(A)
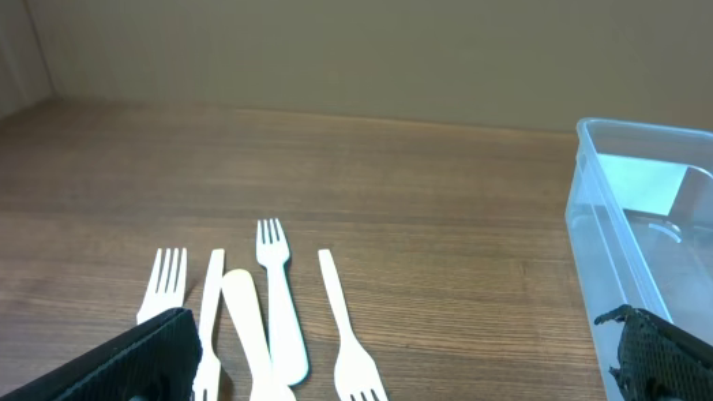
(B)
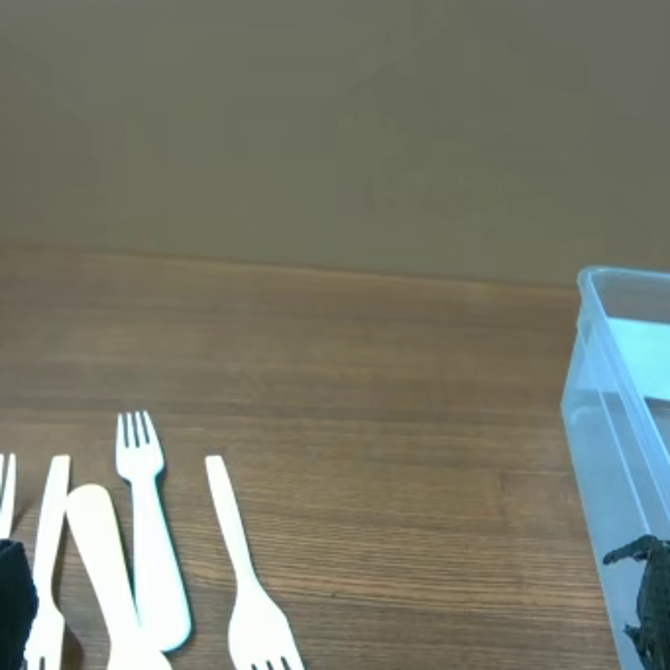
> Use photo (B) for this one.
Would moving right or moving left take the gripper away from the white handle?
right
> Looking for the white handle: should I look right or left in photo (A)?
left
